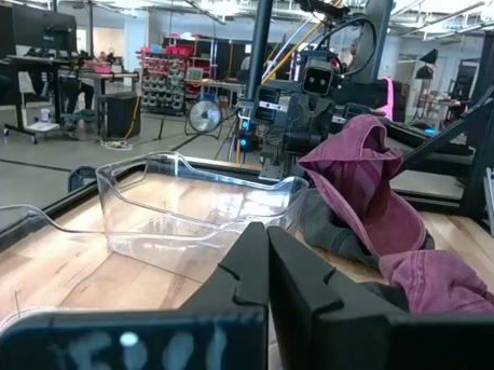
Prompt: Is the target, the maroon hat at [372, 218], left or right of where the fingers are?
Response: Right

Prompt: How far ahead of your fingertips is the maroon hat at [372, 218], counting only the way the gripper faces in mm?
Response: 334 mm

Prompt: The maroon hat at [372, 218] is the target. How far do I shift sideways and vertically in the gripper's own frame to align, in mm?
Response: Right by 172 mm, down by 157 mm

